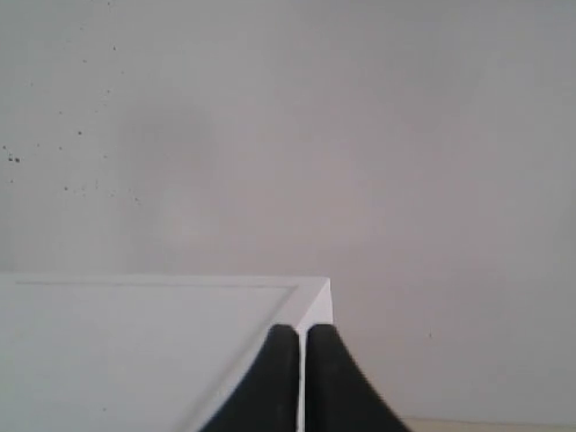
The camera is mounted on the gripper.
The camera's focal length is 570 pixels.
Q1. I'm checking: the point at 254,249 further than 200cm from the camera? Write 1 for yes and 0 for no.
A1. 0

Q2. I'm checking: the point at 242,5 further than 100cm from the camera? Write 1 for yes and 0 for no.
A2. 0

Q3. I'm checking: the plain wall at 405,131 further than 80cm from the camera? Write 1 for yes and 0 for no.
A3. 0

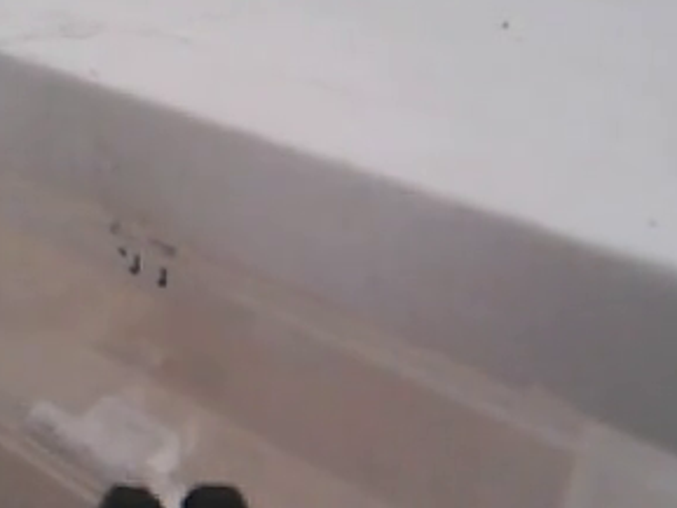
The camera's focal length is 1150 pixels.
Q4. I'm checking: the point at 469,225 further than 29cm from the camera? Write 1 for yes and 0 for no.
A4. 0

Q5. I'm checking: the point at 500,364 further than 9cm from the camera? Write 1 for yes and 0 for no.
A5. 1

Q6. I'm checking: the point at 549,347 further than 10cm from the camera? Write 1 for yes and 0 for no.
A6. 1

